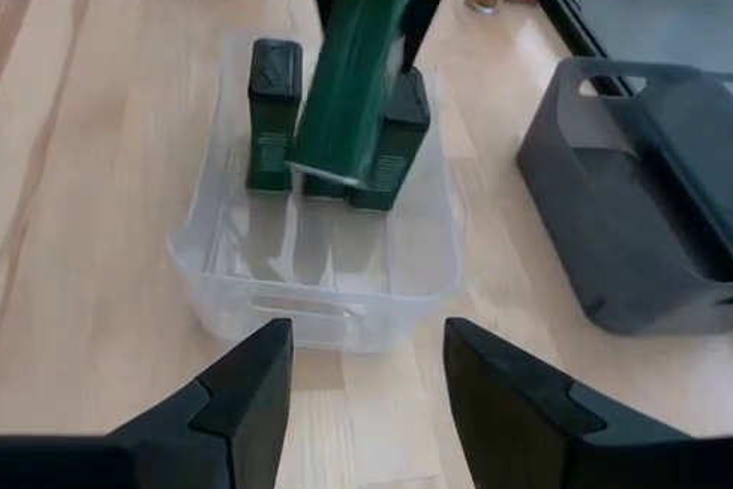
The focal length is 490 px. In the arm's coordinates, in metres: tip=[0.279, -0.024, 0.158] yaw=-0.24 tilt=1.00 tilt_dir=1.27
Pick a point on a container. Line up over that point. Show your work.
Container: at (660, 176)
Going straight down, the gripper lands at: (308, 486)
Error right in the picture ≈ 0.295 m
Error up in the picture ≈ 0.247 m
Picture right, in the arm's axes = (cos(yaw), sin(yaw)) = (cos(-0.24), sin(-0.24)) = (0.971, -0.238)
Picture up, in the arm's axes = (-sin(yaw), cos(yaw)) = (0.238, 0.971)
Move = error right · picture right + error up · picture up = 0.295 · (0.971, -0.238) + 0.247 · (0.238, 0.971) = (0.345, 0.170) m
Goal = tip + move = (0.279, -0.024) + (0.345, 0.170) = (0.624, 0.146) m
Distance to move = √(0.345² + 0.170²) = 0.385 m
Lined up before moving (within 0.02 m)? 0.385 ≥ 0.02, so no
